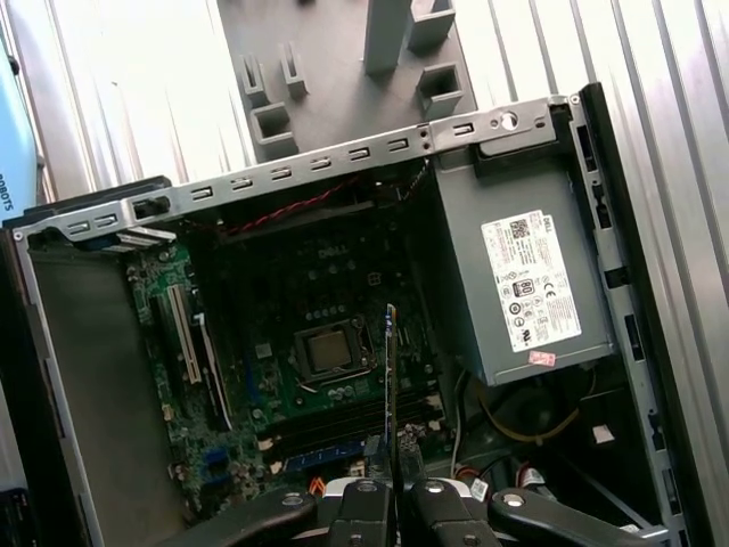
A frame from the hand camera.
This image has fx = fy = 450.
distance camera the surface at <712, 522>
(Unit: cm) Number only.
25.2
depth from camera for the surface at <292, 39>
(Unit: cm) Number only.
41.0
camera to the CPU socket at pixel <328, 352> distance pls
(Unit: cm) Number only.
39.7
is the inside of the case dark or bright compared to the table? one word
dark
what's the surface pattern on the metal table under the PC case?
parallel ridges or grooves
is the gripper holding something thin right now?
yes, a thin board seen edge-on
